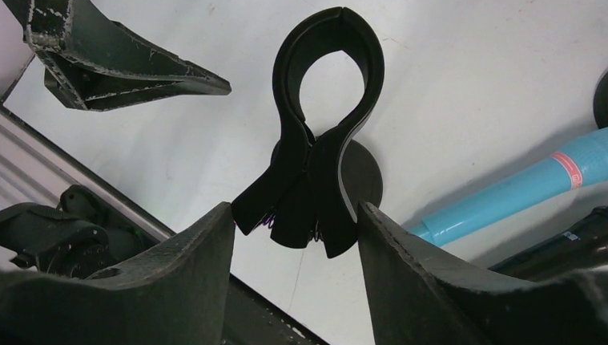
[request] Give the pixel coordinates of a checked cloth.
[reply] There isn't a checked cloth in this view.
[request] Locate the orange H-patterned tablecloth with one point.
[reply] I can't see the orange H-patterned tablecloth here.
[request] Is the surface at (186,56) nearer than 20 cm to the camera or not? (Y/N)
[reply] N.
